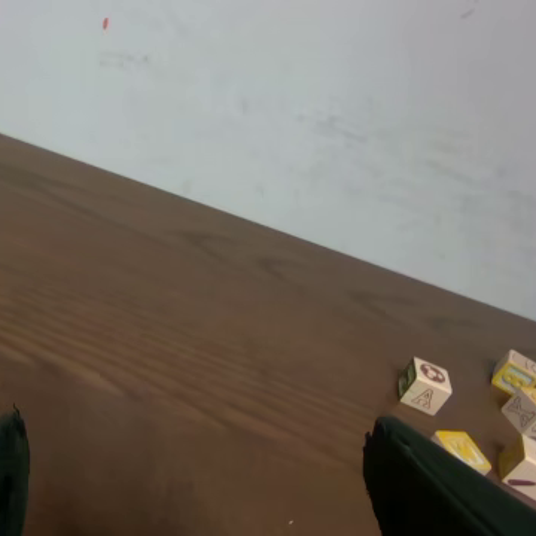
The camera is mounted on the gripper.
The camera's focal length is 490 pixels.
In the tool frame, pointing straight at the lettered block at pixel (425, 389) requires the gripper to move down.
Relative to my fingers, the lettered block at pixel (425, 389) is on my right.
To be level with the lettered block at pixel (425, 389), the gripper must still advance 0.235 m.
